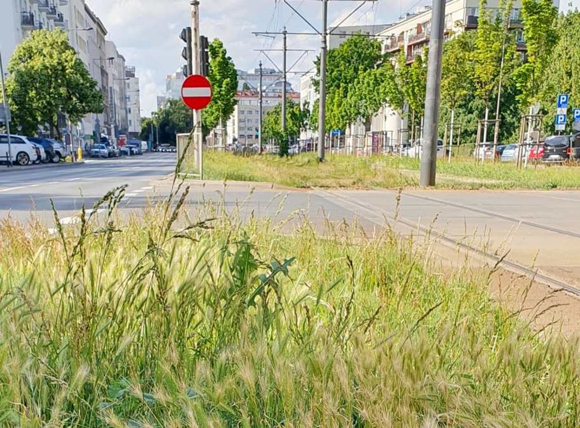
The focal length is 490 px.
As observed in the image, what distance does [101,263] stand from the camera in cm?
223

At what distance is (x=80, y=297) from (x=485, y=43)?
81.6 ft

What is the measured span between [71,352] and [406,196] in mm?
10337

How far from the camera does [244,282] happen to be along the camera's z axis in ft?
6.95

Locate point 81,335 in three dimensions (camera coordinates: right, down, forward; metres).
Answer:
(-0.80, 0.46, 1.89)

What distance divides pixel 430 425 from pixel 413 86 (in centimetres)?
3310

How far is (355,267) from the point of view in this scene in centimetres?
348

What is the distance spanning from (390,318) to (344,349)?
2.66 feet

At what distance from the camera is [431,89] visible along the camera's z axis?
12.5 meters

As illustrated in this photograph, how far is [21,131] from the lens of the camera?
39.5 meters

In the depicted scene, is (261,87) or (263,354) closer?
(263,354)

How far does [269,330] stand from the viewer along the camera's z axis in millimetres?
2020

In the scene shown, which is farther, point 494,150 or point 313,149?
point 313,149

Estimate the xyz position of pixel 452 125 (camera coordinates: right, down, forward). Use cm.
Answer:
(862, -470, 2630)

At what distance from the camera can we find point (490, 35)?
76.0 feet

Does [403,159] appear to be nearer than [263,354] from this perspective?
No

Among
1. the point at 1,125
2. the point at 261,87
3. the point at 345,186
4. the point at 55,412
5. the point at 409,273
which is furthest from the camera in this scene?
the point at 261,87

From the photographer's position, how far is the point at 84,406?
1.62 m

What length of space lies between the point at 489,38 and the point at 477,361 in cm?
2489

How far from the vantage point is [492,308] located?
276cm

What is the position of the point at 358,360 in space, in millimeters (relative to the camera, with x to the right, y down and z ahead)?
(230, 489, 1651)

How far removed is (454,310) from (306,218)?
1849 millimetres

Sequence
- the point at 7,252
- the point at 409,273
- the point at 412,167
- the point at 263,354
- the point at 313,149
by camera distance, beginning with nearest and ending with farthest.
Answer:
the point at 263,354
the point at 409,273
the point at 7,252
the point at 412,167
the point at 313,149
